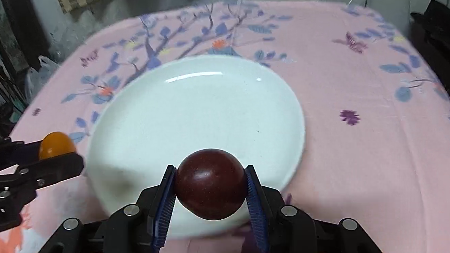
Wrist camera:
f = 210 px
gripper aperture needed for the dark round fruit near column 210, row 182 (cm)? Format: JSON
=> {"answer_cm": 3.8}
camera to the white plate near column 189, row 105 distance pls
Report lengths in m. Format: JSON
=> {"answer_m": 0.284}
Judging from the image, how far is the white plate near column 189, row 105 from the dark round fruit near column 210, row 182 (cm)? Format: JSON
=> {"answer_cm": 19.4}
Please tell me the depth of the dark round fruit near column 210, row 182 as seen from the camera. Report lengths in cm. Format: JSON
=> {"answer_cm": 9.8}
